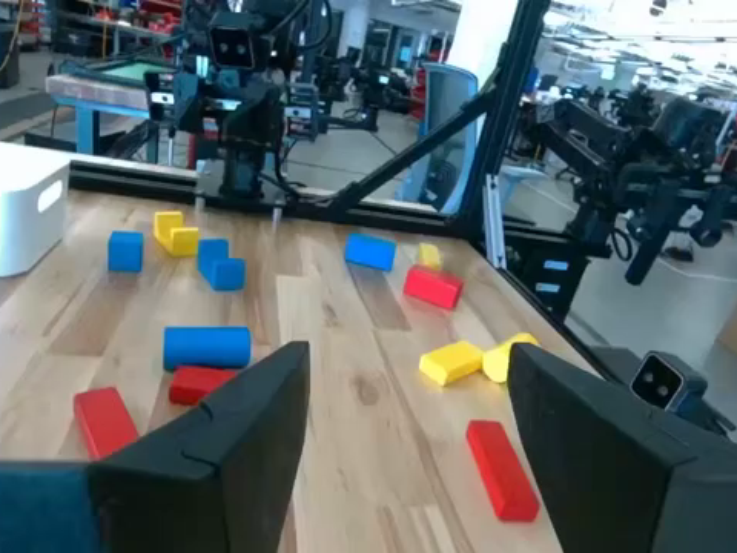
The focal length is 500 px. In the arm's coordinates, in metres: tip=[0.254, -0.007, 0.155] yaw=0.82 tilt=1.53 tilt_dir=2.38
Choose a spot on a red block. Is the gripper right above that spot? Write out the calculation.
Red block: pixel (515, 501)
Where the gripper would land: below the picture
Offset right in the picture ≈ 0.109 m
Offset up in the picture ≈ 0.136 m
Picture right, in the arm's axes = (cos(yaw), sin(yaw)) = (cos(0.82), sin(0.82)) = (0.682, 0.731)
Picture up, in the arm's axes = (-sin(yaw), cos(yaw)) = (-0.731, 0.682)
Move = offset right × picture right + offset up × picture up = 0.109 × (0.682, 0.731) + 0.136 × (-0.731, 0.682) = (-0.025, 0.172) m
Target = tip + move = (0.254, -0.007) + (-0.025, 0.172) = (0.229, 0.165) m
Length of the move = √((-0.025)² + 0.172²) = 0.174 m
Lined up (within 0.02 m)? 0.174 ≥ 0.02, so no
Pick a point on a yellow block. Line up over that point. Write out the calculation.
Yellow block: pixel (453, 361)
Where the gripper would land: below the picture
Offset right in the picture ≈ 0.090 m
Offset up in the picture ≈ 0.283 m
Picture right, in the arm's axes = (cos(yaw), sin(yaw)) = (cos(0.82), sin(0.82)) = (0.682, 0.731)
Picture up, in the arm's axes = (-sin(yaw), cos(yaw)) = (-0.731, 0.682)
Move = offset right × picture right + offset up × picture up = 0.090 × (0.682, 0.731) + 0.283 × (-0.731, 0.682) = (-0.145, 0.259) m
Target = tip + move = (0.254, -0.007) + (-0.145, 0.259) = (0.109, 0.252) m
Length of the move = √((-0.145)² + 0.259²) = 0.297 m
Lined up to begin with (within 0.02 m)? 0.297 ≥ 0.02, so no
